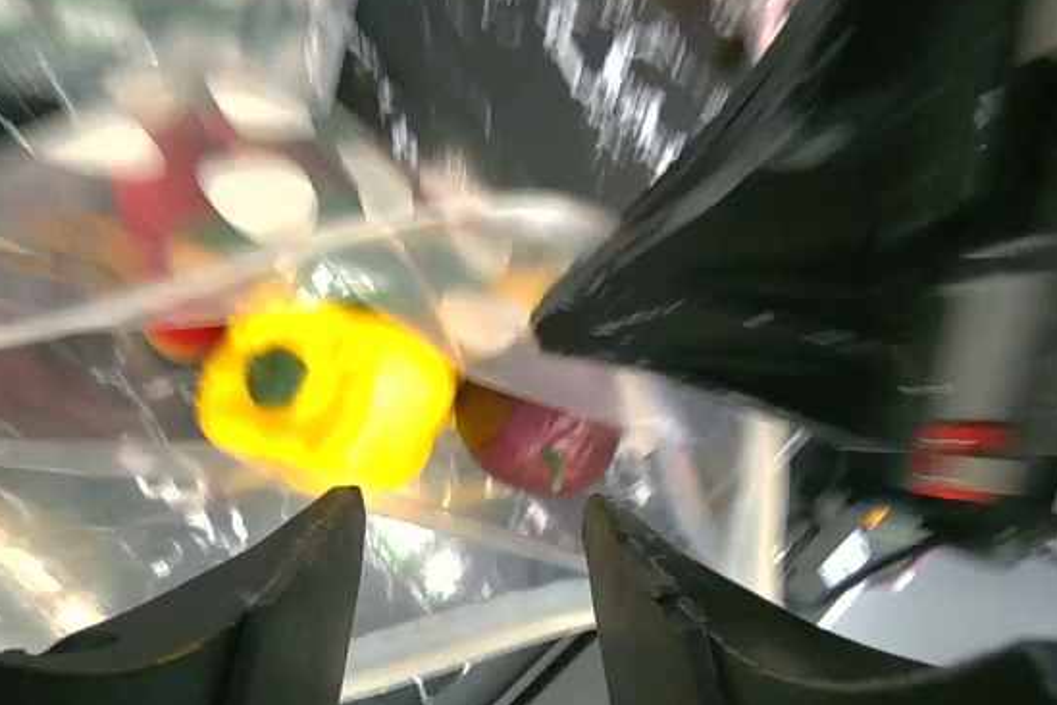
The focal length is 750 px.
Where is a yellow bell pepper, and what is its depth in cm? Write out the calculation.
Pixel: (330, 391)
Opposite edges: (209, 359), (447, 423)
Size in the image = sqrt((447 - 209)^2 + (423 - 359)^2) = 246 px
Physical size ≈ 7.9 cm
Distance = focal length * physical size / size in the image = 750 * 7.9 / 246 = 24.1 cm
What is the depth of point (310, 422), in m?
0.23
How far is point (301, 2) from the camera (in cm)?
33.2
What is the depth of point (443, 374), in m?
0.24
